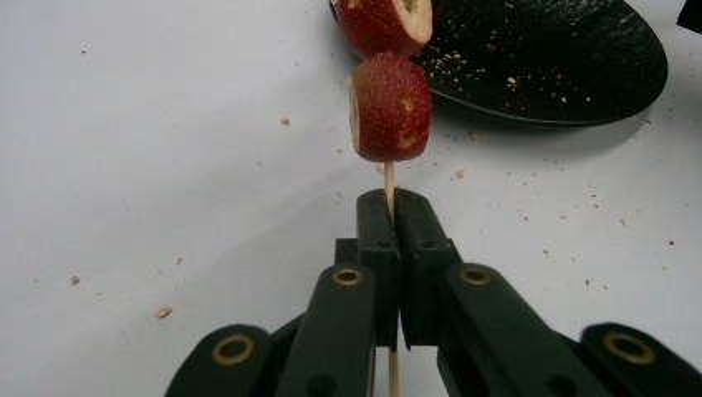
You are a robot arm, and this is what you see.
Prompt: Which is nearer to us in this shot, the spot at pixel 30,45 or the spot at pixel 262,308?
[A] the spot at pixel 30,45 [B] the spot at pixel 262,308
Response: B

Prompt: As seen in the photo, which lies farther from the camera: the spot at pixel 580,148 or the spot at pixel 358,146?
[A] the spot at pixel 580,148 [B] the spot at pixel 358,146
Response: A

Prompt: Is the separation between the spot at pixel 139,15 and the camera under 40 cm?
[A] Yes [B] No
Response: A

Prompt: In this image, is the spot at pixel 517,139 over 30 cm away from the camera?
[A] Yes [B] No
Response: B

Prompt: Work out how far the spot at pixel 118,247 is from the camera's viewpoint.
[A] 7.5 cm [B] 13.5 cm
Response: B

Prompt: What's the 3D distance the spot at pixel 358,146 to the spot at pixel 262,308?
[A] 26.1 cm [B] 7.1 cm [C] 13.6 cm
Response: B

